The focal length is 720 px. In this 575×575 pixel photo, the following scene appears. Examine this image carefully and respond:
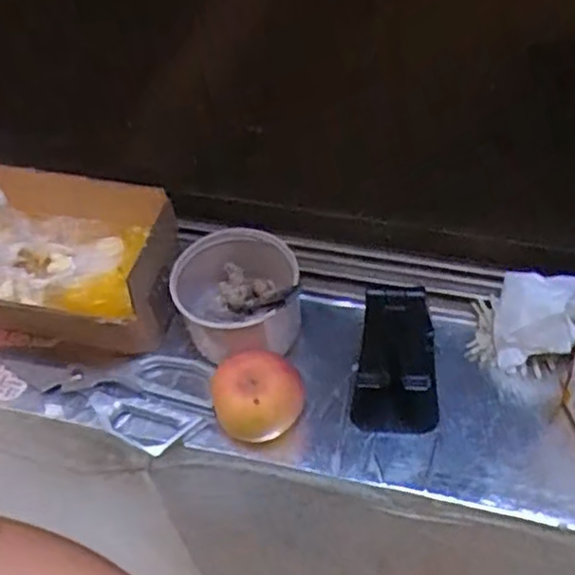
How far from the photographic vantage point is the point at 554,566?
1.922 ft

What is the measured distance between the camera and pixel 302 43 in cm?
52.7

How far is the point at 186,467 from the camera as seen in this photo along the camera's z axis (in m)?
0.63

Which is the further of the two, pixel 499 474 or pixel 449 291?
pixel 449 291

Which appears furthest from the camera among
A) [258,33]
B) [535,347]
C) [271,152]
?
[271,152]

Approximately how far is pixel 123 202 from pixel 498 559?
46.0cm

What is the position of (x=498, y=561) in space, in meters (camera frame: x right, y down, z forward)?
(0.188, 0.244, 0.614)

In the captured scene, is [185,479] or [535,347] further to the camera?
[185,479]

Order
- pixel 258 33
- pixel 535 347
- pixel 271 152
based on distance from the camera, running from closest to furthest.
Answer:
pixel 258 33 → pixel 535 347 → pixel 271 152

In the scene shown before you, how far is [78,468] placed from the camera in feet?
2.27

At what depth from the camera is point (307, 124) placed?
2.038 ft

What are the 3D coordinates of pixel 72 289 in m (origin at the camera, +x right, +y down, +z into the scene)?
(-0.188, 0.003, 0.654)

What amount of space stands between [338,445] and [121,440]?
18.5cm

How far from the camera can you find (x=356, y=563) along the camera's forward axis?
729 mm

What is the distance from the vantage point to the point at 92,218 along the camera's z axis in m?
0.69

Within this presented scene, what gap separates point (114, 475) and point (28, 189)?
0.28 metres

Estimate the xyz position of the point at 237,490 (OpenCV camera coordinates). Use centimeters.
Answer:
(-4.5, 18.3, 64.3)

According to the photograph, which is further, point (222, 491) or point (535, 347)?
point (222, 491)

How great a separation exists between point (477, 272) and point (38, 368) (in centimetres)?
41.0

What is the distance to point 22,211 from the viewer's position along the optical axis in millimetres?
712

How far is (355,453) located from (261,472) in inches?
3.24

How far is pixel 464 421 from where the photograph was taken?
593 mm

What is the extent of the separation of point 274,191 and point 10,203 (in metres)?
0.25
